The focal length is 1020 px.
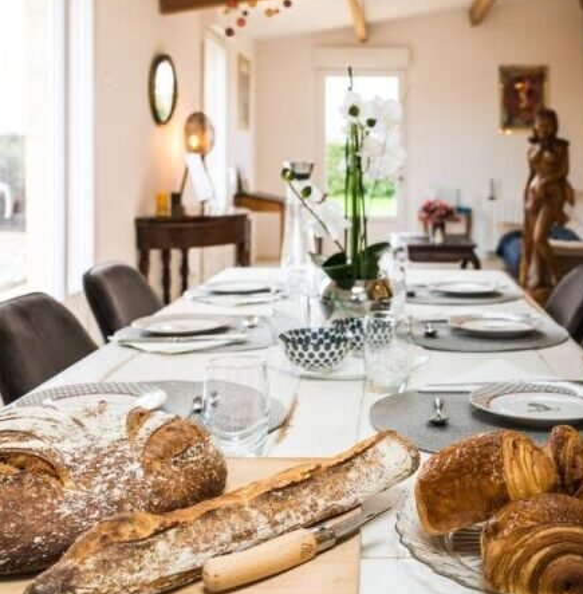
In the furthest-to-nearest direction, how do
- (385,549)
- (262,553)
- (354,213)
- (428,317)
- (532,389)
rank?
(428,317), (354,213), (532,389), (385,549), (262,553)

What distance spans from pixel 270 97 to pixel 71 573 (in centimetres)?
1109

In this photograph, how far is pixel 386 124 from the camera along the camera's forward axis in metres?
2.03

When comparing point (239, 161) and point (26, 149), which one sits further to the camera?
point (239, 161)

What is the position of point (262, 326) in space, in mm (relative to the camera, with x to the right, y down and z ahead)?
(-71, 71, 2459)

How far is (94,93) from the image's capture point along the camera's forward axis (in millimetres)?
5420

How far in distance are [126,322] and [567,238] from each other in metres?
6.58

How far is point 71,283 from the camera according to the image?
5284 millimetres

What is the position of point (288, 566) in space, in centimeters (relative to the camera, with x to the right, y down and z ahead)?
(0, 21, 78)

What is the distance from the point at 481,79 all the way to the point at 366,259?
958 cm

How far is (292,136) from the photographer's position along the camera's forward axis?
11592 mm

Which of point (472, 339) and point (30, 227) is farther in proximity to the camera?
point (30, 227)

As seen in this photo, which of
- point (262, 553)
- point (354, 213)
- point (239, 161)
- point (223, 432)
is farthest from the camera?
point (239, 161)

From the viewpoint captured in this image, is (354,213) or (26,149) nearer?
(354,213)

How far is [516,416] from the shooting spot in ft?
4.57

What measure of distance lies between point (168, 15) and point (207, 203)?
4.40ft

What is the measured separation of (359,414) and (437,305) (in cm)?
137

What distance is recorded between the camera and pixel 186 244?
6.22 metres

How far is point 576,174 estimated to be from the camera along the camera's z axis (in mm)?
11251

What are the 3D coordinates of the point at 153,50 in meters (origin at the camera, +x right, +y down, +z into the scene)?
(-0.88, -1.58, 6.59)

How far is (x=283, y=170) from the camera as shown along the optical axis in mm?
2235

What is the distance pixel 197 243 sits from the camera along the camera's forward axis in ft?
20.6

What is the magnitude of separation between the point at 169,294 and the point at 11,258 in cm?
207
